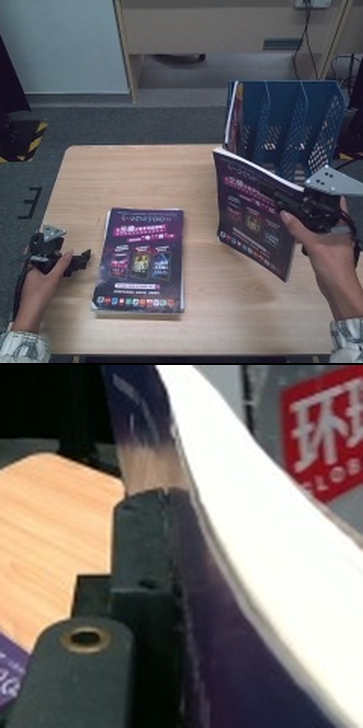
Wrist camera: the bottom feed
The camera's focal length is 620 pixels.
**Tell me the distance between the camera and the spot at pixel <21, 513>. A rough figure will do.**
Approximately 637 mm.

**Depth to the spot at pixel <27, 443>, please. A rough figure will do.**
I'd estimate 2017 mm.

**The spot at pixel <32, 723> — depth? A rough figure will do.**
Somewhere near 66 mm.

